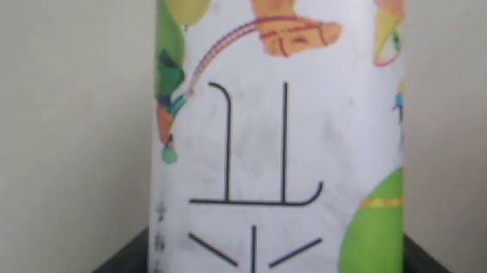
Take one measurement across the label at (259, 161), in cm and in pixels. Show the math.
Physical span ≈ 5.3 cm
Endpoints: (152, 161), (402, 162)
Span in pixels = √((402 − 152)² + (162 − 161)²) = 250 px
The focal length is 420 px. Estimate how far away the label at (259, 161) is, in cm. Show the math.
Depth = focal length × physical span / span in pixels = 420 × 5.3 / 250 = 8.9 cm
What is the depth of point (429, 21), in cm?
17.4
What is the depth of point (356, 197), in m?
0.083
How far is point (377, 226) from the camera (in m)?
0.085
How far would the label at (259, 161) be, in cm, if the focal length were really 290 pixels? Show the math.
Depth = focal length × physical span / span in pixels = 290 × 5.3 / 250 = 6.1 cm
